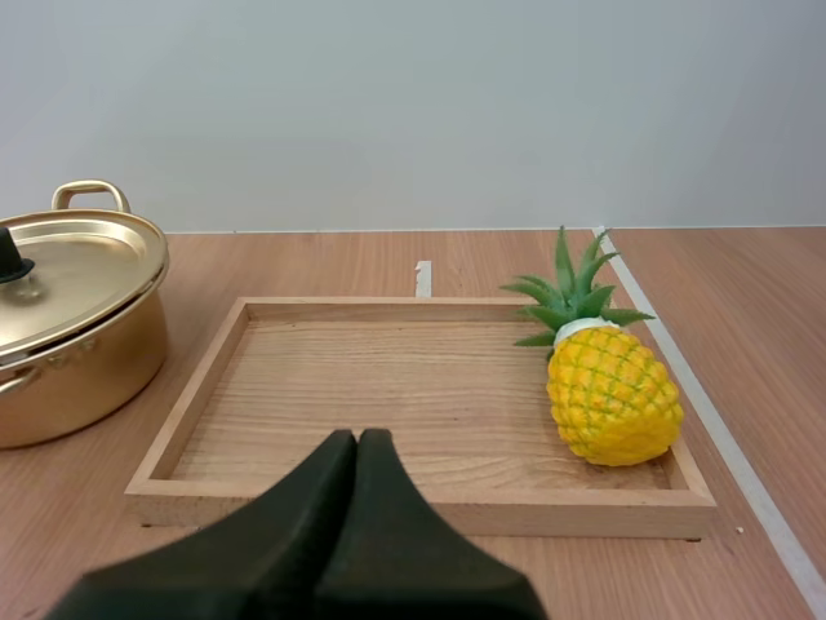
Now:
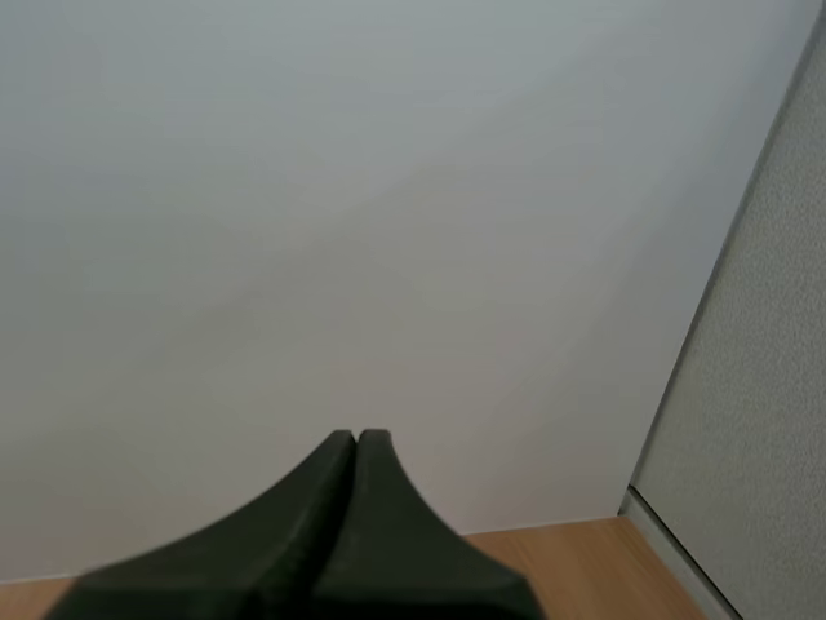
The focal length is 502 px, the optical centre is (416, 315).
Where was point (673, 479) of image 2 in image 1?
out of view
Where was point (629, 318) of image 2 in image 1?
out of view
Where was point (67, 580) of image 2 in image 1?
[232, 234]
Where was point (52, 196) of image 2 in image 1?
out of view
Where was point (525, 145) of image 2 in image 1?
out of view
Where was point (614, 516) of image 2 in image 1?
out of view
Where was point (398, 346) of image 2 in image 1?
out of view
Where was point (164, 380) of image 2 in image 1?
out of view
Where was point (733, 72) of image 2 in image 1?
out of view
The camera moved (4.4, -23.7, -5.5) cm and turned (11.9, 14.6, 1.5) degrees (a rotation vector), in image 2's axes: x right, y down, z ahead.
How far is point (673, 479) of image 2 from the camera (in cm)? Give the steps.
Same point in image 1: out of view, so can't triangulate
Depth: about 54.9 cm
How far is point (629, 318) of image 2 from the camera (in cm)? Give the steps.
Same point in image 1: out of view, so can't triangulate
Depth: about 48.7 cm
